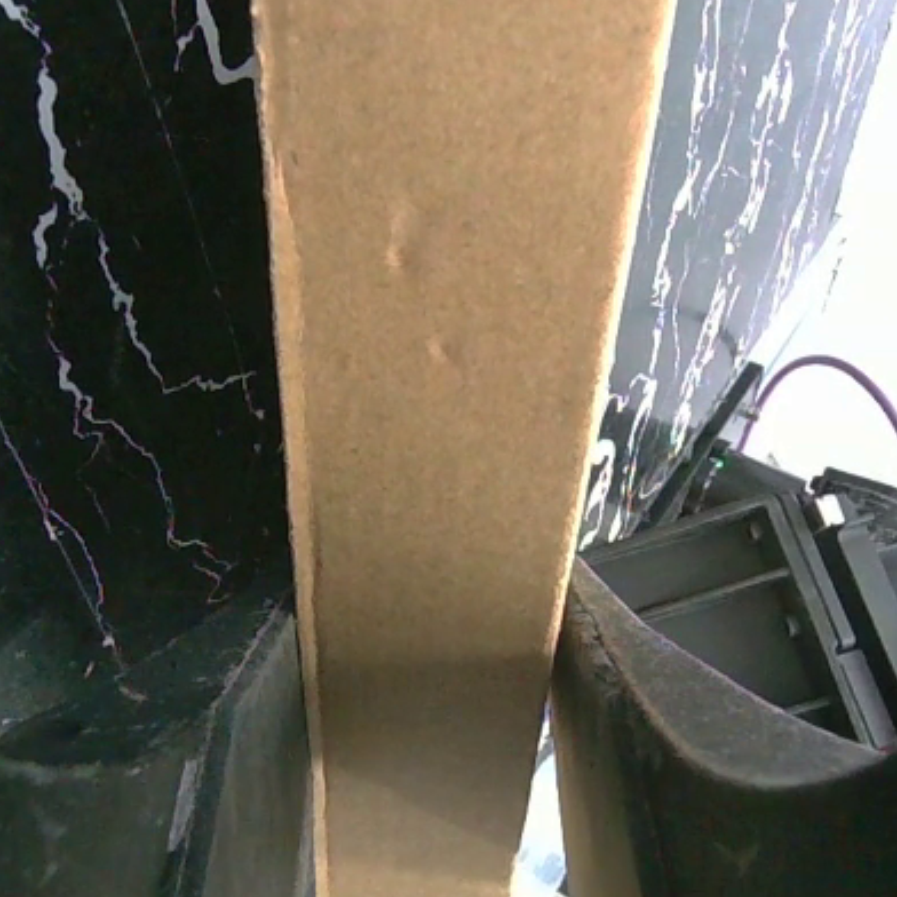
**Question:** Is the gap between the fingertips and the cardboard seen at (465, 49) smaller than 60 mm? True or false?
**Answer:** false

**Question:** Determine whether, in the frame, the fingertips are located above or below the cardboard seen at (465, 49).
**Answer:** below

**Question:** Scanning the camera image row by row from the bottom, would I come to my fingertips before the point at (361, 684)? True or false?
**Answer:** false

